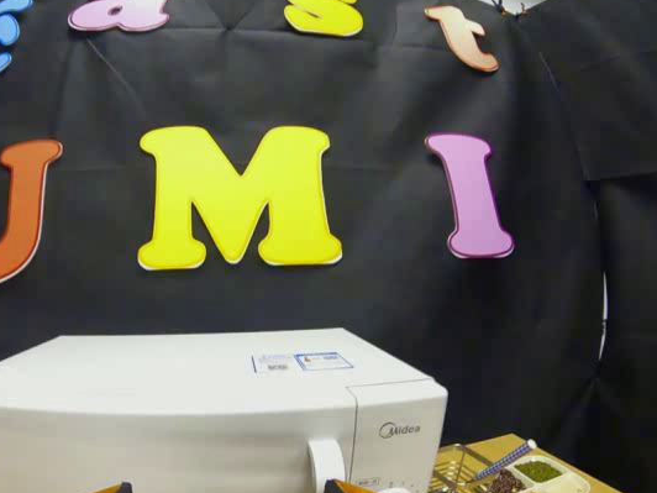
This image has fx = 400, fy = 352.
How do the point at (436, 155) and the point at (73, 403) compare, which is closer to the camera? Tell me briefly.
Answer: It's the point at (73, 403).
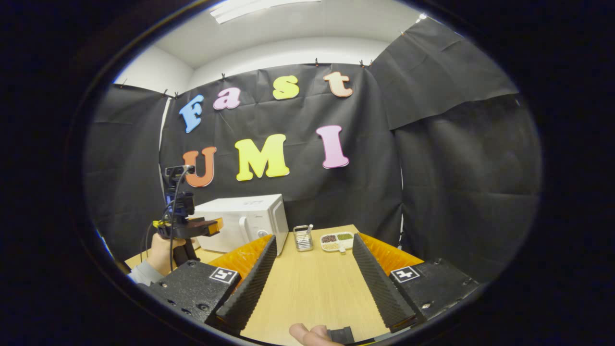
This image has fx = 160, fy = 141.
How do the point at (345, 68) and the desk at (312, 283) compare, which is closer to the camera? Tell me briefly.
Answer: It's the desk at (312, 283).
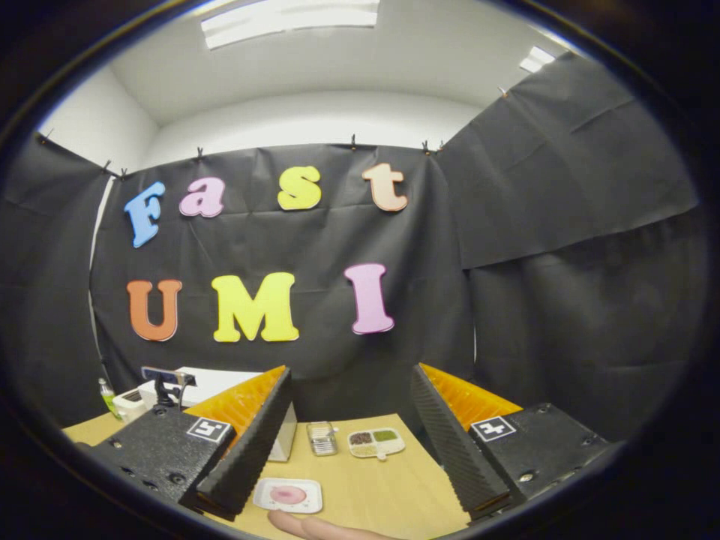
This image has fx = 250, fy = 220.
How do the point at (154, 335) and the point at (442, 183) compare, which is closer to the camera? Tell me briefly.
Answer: It's the point at (154, 335).
